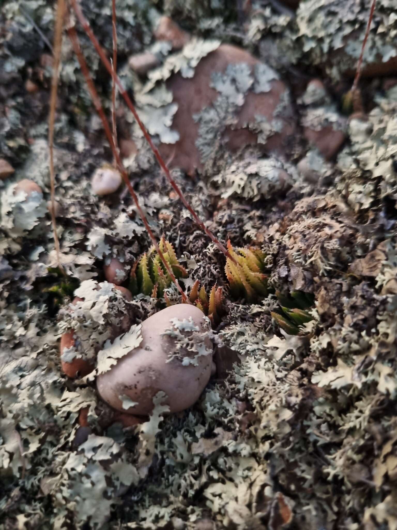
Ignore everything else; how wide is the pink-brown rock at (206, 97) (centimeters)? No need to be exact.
About 5 cm.
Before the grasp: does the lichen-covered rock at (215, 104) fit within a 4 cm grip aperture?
no
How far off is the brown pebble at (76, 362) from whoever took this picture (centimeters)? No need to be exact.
Its depth is about 16 cm.
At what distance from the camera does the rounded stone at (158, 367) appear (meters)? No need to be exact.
Estimated at 0.15 m.
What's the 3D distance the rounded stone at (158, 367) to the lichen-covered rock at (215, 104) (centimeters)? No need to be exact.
Best guess: 12 cm.
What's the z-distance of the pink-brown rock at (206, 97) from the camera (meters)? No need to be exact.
The depth is 0.21 m.
